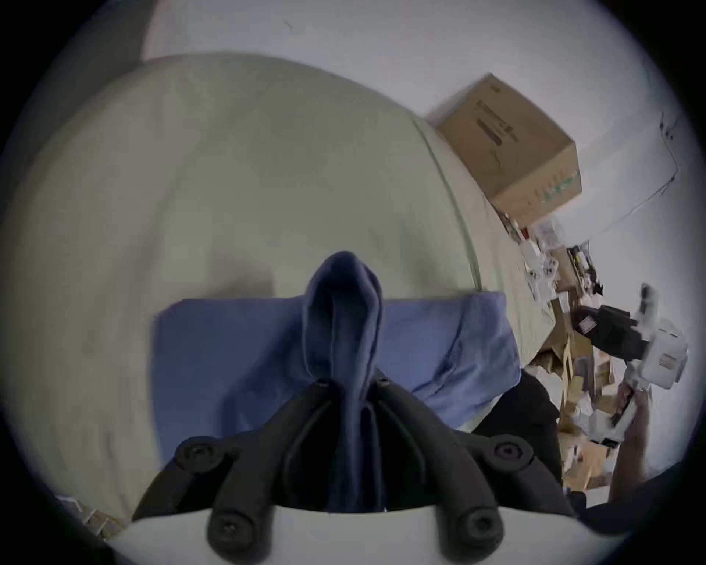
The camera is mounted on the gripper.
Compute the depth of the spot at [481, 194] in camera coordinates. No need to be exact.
The camera is 67 centimetres from the spot at [481, 194].
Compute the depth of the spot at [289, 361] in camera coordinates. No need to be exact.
Roughly 15 centimetres from the viewpoint.
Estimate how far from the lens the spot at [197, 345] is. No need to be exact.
12 centimetres from the camera.
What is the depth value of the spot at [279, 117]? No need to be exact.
26 centimetres from the camera.
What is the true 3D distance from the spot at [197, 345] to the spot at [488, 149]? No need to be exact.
Best guess: 111 centimetres.
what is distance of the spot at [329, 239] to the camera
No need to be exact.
Depth: 22 centimetres.
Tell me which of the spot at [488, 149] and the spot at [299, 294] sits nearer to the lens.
The spot at [299, 294] is closer to the camera.
